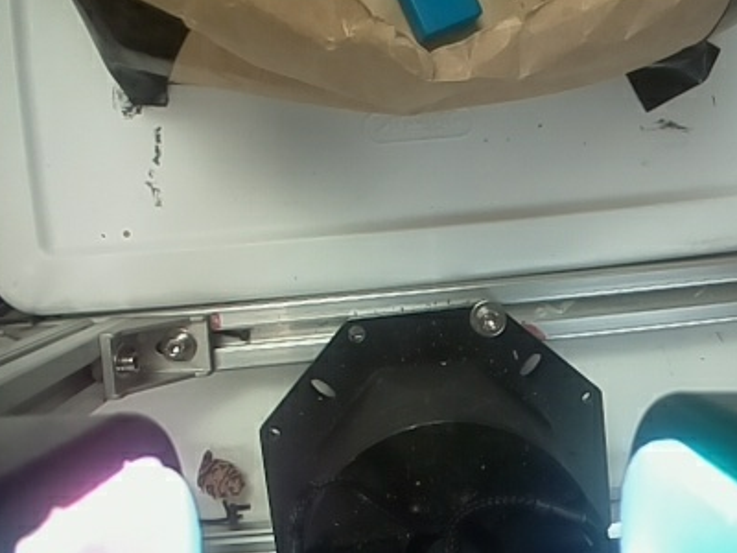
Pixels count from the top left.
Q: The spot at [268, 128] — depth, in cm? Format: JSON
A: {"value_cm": 27.6}
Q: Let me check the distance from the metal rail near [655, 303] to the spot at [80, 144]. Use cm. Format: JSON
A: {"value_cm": 27.7}
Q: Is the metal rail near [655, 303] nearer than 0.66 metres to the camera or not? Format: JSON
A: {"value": true}
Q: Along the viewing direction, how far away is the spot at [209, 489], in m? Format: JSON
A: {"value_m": 0.293}
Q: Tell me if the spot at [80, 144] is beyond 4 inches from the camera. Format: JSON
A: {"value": true}
